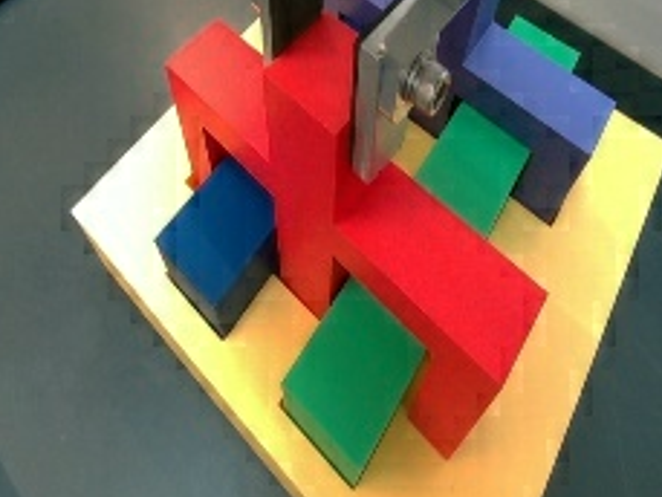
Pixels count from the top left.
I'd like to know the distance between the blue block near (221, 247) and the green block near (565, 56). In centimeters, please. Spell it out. nineteen centimetres
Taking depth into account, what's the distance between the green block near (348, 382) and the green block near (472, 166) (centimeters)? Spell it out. ten centimetres
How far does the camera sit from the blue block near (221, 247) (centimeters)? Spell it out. nineteen centimetres
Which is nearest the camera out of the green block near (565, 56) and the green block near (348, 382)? the green block near (348, 382)
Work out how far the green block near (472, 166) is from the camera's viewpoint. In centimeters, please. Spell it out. twenty-one centimetres
